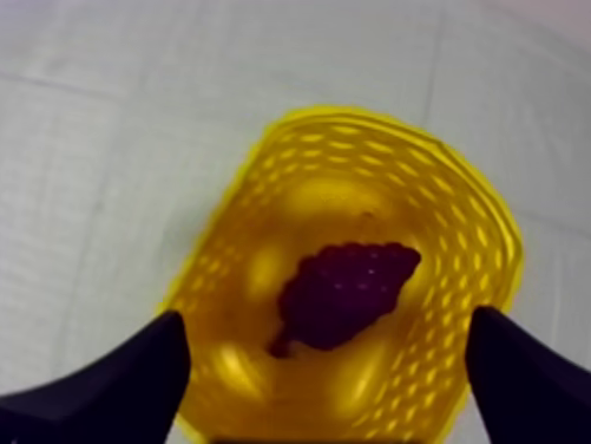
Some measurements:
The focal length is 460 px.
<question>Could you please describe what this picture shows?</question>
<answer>A camera looks down between two dark gripper fingers at a yellow basket with perforated sides, holding a dark purple object shaped like a bunch of grapes, on a pale surface.</answer>
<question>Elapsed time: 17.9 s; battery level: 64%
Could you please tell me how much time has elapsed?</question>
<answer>The elapsed time is 17.9 s.</answer>
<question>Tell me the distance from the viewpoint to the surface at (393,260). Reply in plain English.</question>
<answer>From the lens, the surface at (393,260) is about 301 millimetres away.</answer>
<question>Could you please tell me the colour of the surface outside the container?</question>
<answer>Light grey or off-white</answer>
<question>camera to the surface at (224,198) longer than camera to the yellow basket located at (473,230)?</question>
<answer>no</answer>
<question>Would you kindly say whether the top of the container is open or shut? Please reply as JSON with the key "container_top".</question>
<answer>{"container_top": "open"}</answer>
